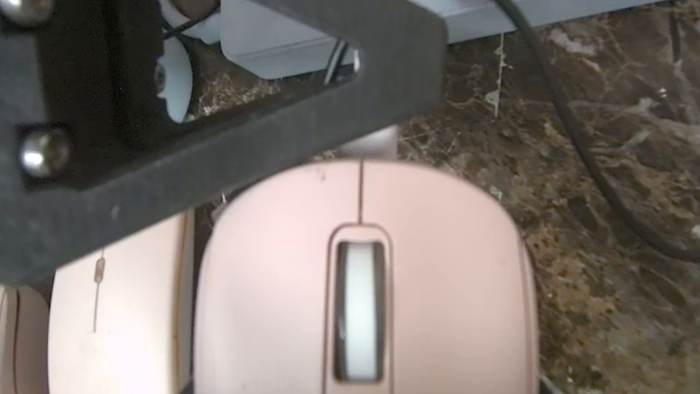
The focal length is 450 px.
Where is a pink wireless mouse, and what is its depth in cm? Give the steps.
Location: (368, 364)
Endpoints: (195, 348), (537, 348)
Size in the image = 537 - 195 = 342 px
Physical size: about 5.5 cm
Depth = focal length * physical size / size in the image = 450 * 5.5 / 342 = 7.2 cm
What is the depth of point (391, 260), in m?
0.072
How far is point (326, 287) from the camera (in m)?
0.071
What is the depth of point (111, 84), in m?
0.082
